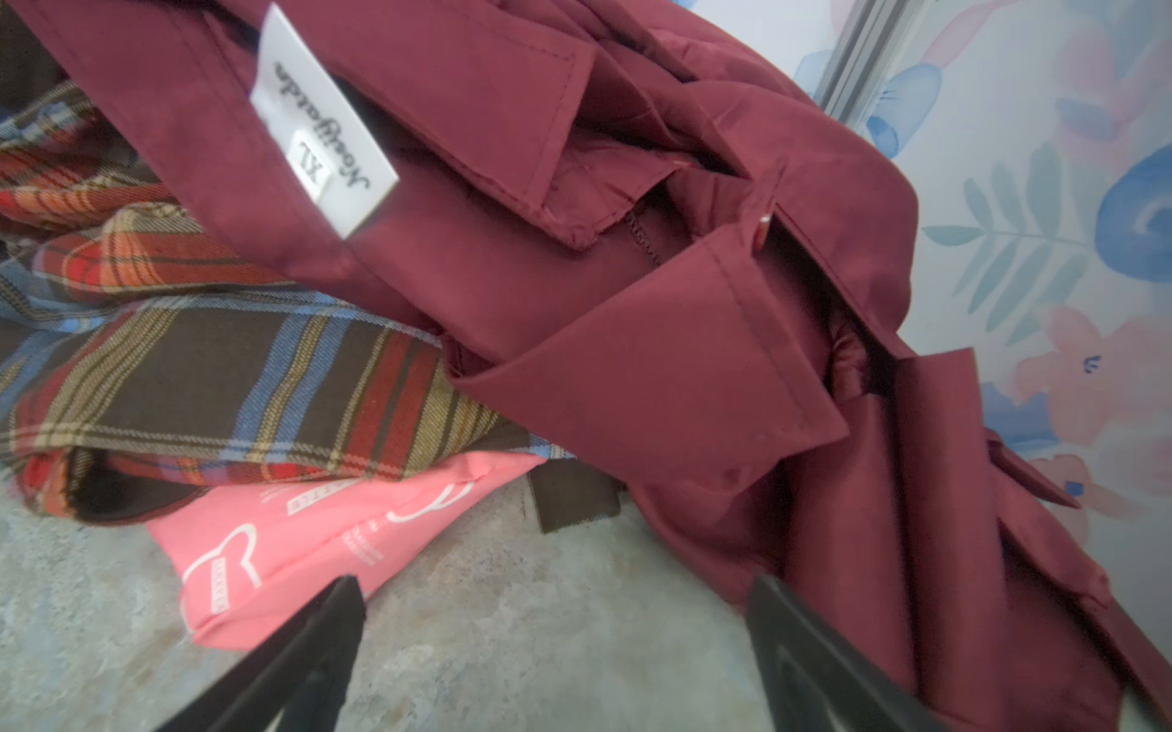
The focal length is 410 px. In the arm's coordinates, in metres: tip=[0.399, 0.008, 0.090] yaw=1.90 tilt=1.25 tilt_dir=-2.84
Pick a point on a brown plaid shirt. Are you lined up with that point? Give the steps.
Brown plaid shirt: pixel (221, 380)
Where the gripper would land if it went straight down: (535, 675)
Error right in the image ~ -0.100 m
Error up in the image ~ 0.055 m
Image right, in the arm's axes = (cos(yaw), sin(yaw)) = (cos(1.90), sin(1.90)) = (-0.323, 0.946)
Image up, in the arm's axes = (-sin(yaw), cos(yaw)) = (-0.946, -0.323)
Move = error right * image right + error up * image up = -0.100 * (-0.323, 0.946) + 0.055 * (-0.946, -0.323) = (-0.020, -0.112) m
New position = tip + move = (0.399, 0.008) + (-0.020, -0.112) = (0.379, -0.104) m
Distance to move = sqrt((-0.020)**2 + (-0.112)**2) = 0.114 m
Lined up (within 0.02 m)? 0.114 >= 0.02, so no
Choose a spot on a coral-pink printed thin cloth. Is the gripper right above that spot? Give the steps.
Coral-pink printed thin cloth: pixel (298, 551)
Where the gripper would land if it went straight down: (535, 675)
Error right in the image ~ -0.074 m
Error up in the image ~ 0.020 m
Image right, in the arm's axes = (cos(yaw), sin(yaw)) = (cos(1.90), sin(1.90)) = (-0.323, 0.946)
Image up, in the arm's axes = (-sin(yaw), cos(yaw)) = (-0.946, -0.323)
Move = error right * image right + error up * image up = -0.074 * (-0.323, 0.946) + 0.020 * (-0.946, -0.323) = (0.005, -0.076) m
New position = tip + move = (0.399, 0.008) + (0.005, -0.076) = (0.404, -0.068) m
Distance to move = sqrt(0.005**2 + (-0.076)**2) = 0.076 m
Lined up (within 0.02 m)? 0.076 >= 0.02, so no
